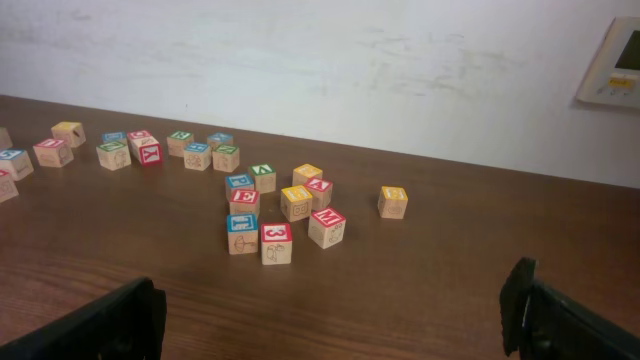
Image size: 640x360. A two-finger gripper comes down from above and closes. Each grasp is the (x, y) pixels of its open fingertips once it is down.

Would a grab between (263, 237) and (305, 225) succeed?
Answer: No

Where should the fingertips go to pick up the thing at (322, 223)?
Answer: [[296, 233], [353, 234]]

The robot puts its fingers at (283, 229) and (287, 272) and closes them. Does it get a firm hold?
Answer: Yes

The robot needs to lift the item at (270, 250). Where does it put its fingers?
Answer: [[250, 265], [300, 238]]

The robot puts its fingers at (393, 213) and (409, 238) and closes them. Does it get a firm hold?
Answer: No

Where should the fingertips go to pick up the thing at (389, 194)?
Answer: [[373, 208], [407, 212]]

